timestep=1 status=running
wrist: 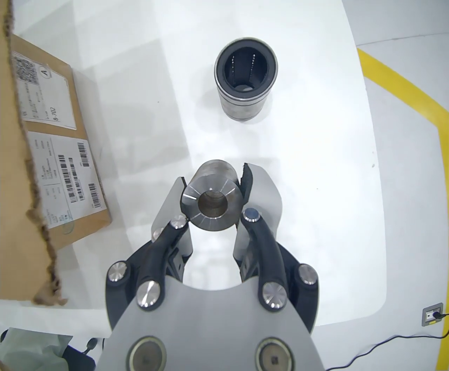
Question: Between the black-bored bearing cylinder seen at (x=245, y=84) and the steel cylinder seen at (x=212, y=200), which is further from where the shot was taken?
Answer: black-bored bearing cylinder

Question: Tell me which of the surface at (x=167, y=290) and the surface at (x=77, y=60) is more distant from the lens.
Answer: surface at (x=77, y=60)

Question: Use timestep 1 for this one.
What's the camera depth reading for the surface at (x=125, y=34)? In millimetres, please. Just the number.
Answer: 210

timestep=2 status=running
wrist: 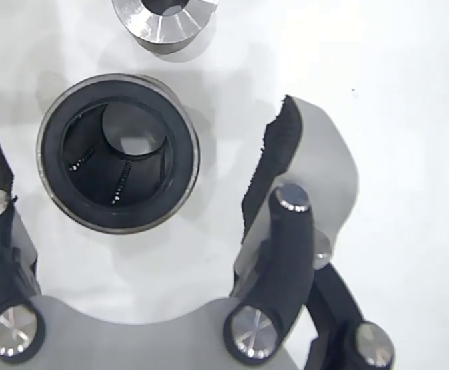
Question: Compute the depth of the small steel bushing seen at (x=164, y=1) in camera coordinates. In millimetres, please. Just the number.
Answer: 100

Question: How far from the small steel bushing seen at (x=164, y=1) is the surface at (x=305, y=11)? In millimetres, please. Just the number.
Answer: 82

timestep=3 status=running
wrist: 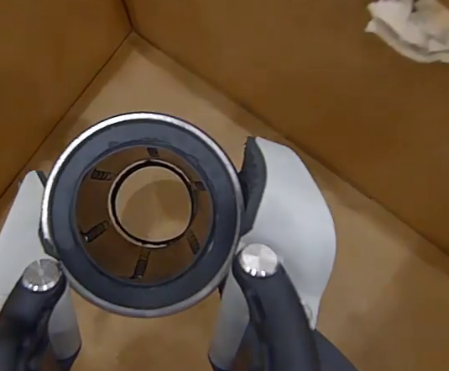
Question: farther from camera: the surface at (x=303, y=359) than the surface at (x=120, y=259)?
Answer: No.

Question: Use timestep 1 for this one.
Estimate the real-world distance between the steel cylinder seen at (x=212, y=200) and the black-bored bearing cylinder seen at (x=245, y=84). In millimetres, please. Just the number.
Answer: 159

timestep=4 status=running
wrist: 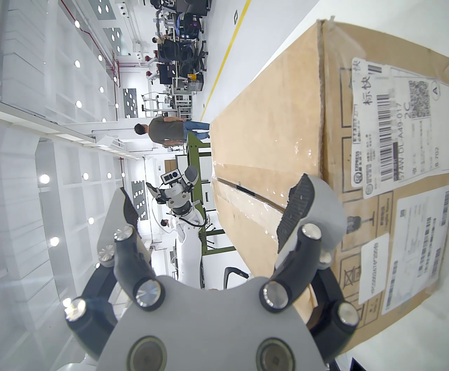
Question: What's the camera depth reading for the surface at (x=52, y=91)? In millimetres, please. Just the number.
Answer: 3652

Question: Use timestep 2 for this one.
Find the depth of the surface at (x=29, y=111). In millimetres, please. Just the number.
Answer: 145

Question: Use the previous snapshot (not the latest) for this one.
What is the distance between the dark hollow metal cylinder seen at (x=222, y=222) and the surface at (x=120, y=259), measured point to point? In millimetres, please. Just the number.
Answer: 28

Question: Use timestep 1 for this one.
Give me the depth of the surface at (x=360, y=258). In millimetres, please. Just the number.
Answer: 198

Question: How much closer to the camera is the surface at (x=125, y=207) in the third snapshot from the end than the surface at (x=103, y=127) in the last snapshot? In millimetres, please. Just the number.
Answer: 4584

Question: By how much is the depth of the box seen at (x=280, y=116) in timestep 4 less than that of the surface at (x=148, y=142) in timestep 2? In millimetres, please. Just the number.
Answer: 36

